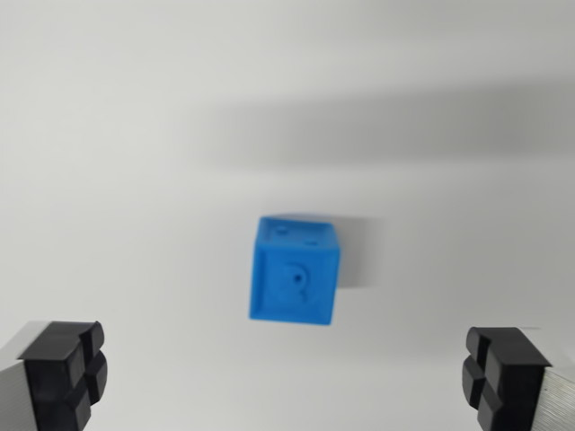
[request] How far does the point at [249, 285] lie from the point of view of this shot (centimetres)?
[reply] About 33.8 centimetres
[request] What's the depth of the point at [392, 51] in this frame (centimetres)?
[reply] About 29.3 centimetres
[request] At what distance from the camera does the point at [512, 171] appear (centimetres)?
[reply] About 31.5 centimetres
